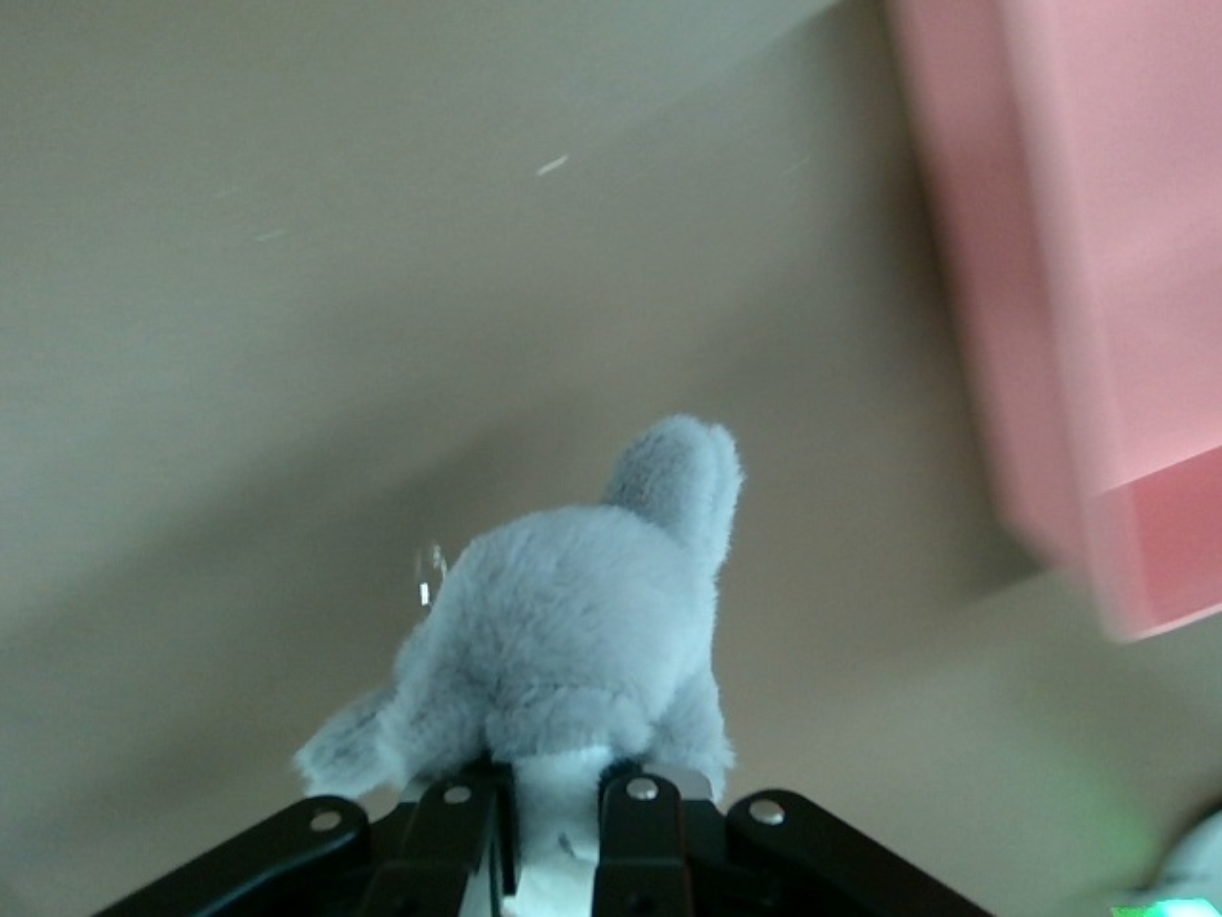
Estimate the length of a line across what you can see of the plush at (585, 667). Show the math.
Physical size ≈ 6.3 cm
Edge pixels: (457, 562), (724, 781)
Apparent size = √((724 − 457)² + (781 − 562)²) = 345 px
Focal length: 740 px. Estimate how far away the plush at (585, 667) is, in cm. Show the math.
Depth = focal length × physical size ÷ apparent size = 740 × 6.3 ÷ 345 = 13.5 cm
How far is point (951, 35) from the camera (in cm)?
28.5
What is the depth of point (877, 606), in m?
0.44
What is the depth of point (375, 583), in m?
0.40
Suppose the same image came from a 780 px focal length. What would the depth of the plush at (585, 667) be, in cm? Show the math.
Depth = focal length × physical size ÷ apparent size = 780 × 6.3 ÷ 345 = 14.2 cm
